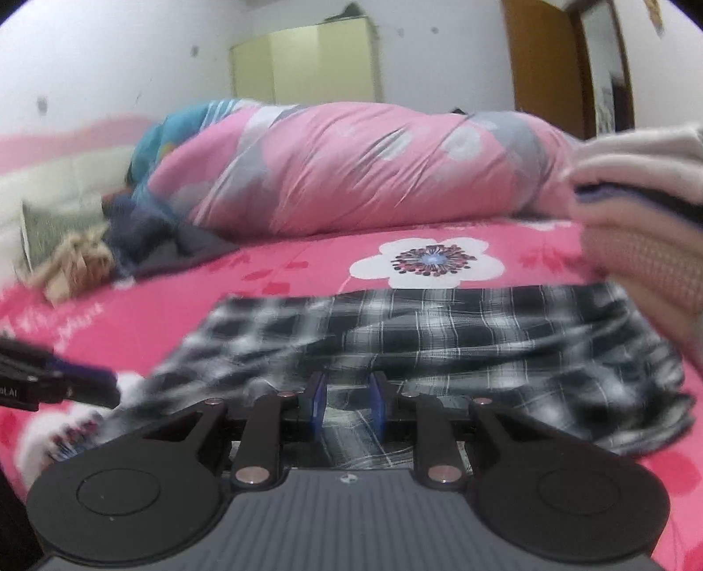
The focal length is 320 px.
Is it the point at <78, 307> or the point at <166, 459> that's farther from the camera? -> the point at <78, 307>
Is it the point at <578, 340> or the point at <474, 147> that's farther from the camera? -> the point at <474, 147>
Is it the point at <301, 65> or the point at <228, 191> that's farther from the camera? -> the point at <301, 65>
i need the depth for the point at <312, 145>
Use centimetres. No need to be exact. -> 65 cm
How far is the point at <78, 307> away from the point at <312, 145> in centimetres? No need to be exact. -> 59 cm
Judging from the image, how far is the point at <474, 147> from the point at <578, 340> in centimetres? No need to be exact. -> 54 cm
